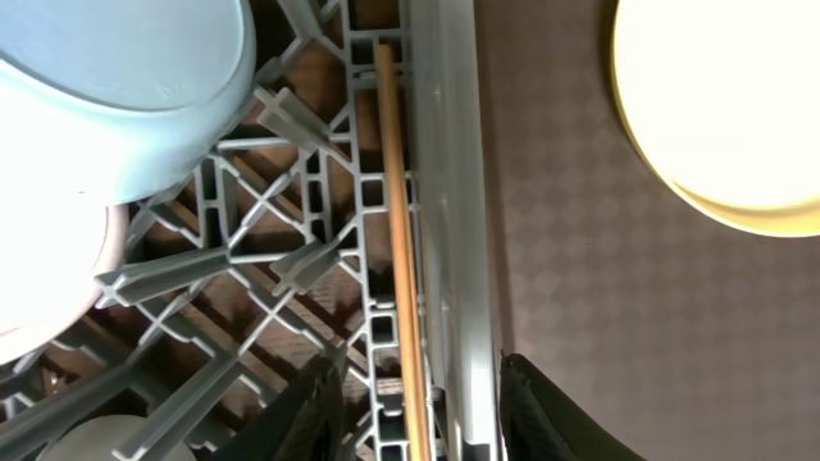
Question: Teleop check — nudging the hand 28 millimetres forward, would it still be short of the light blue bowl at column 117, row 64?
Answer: Yes.

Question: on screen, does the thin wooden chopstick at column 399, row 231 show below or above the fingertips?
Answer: Above.

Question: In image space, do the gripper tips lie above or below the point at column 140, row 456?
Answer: Above.

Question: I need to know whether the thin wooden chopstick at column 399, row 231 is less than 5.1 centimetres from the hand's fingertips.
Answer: No.

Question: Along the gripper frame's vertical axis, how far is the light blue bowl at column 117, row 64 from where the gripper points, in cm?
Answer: up by 6.4

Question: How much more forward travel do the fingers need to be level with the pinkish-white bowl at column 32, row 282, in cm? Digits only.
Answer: 4.1

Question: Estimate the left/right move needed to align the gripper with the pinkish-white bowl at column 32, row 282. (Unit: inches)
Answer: left by 4.8

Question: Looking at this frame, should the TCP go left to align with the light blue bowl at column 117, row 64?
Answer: Yes.

